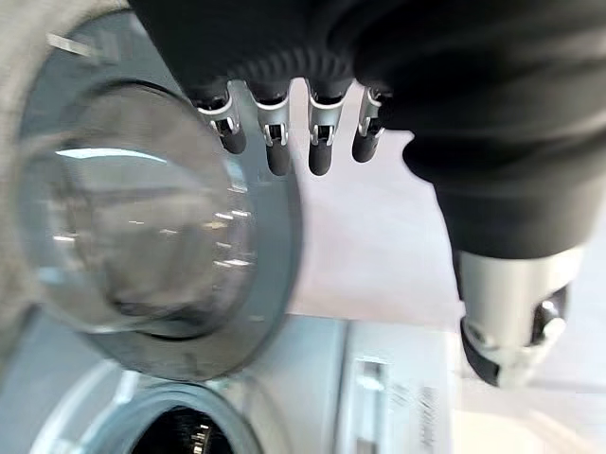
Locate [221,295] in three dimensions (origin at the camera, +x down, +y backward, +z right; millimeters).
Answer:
(61, -352, -105)

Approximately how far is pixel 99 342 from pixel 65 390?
95 millimetres

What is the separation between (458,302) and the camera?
837 mm

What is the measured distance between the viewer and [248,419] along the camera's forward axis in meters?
0.377

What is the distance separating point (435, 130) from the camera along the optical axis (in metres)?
0.061

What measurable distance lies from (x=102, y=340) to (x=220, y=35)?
1.625 feet

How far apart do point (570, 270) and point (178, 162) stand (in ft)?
1.108

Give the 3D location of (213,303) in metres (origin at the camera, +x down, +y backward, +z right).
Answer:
(0.071, -0.358, -0.116)

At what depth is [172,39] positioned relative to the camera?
72 millimetres

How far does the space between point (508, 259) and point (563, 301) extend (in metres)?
0.023

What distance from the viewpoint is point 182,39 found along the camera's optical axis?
72 millimetres

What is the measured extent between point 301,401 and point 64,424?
35.8 cm

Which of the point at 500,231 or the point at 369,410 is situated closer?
the point at 500,231

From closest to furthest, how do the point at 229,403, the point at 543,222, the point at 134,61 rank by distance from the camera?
the point at 543,222 < the point at 134,61 < the point at 229,403

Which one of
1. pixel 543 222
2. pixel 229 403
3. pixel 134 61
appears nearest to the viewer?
pixel 543 222

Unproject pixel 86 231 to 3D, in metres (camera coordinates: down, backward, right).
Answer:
(-0.015, -0.345, -0.259)

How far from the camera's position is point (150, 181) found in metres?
0.329

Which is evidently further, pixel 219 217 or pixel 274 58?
pixel 219 217

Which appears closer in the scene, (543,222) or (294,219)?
(543,222)

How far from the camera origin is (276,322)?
13.44 inches

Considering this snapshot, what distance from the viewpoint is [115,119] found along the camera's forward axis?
1.064 ft

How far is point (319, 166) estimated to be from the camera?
0.560 feet

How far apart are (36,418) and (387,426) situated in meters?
0.501
